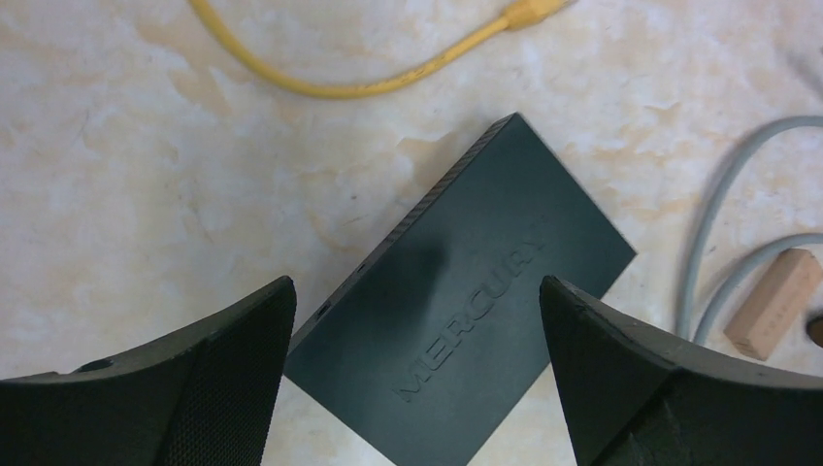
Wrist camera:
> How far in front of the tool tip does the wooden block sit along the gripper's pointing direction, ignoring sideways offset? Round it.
about 5 centimeters
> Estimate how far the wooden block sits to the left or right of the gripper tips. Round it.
22 centimeters to the right
